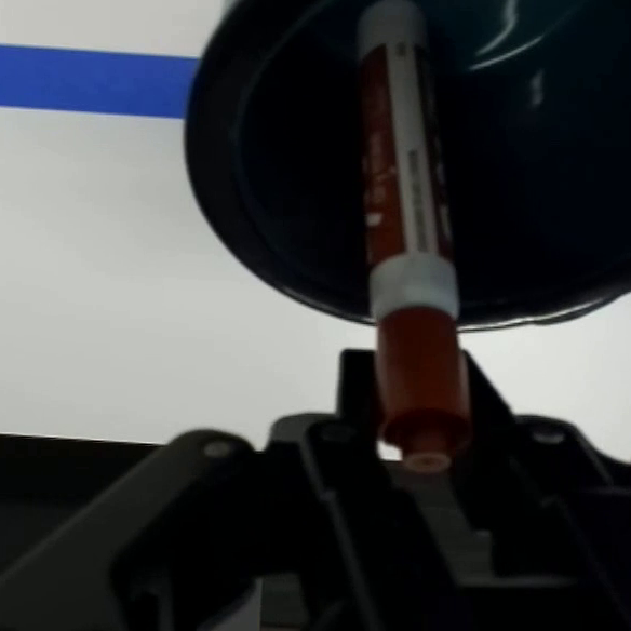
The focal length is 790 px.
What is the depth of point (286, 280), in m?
0.169
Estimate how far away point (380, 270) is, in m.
0.149
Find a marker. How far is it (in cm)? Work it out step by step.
Pixel: (404, 161)
Edge pixels: (365, 239), (448, 232)
Size in the image = √((448 - 365)² + (239 - 232)²) = 83 px
Physical size ≈ 1.6 cm
Depth = focal length × physical size / size in the image = 790 × 1.6 / 83 = 15.2 cm
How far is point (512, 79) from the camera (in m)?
0.179
